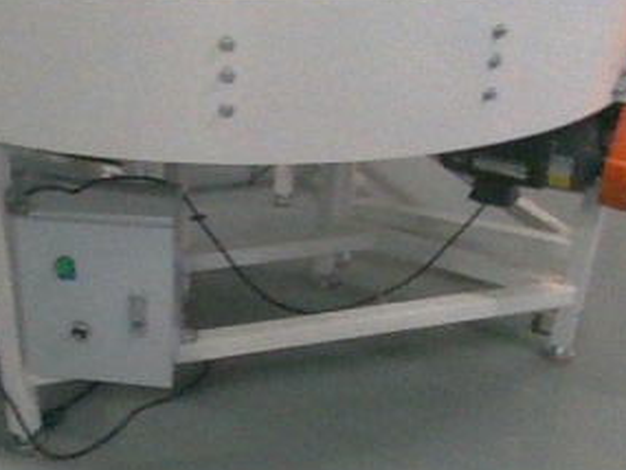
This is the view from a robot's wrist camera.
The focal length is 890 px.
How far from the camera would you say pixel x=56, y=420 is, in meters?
1.666 m

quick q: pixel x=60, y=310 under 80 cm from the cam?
no

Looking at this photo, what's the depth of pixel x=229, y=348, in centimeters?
163.9 cm

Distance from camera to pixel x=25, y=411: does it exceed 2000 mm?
no

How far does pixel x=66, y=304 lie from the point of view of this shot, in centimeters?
143.1 cm

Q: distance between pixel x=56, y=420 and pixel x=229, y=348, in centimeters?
37.4 cm

